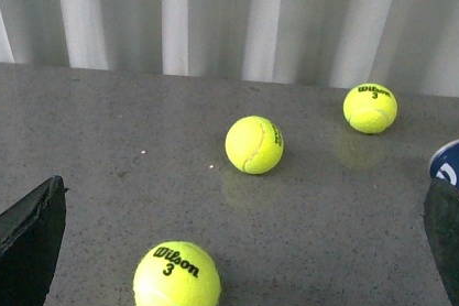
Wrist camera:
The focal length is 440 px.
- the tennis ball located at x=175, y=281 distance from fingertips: 253 mm
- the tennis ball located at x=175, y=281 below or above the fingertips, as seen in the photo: below
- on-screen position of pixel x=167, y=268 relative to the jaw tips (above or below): below
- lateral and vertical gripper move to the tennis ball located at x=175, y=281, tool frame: left 28 mm; down 209 mm
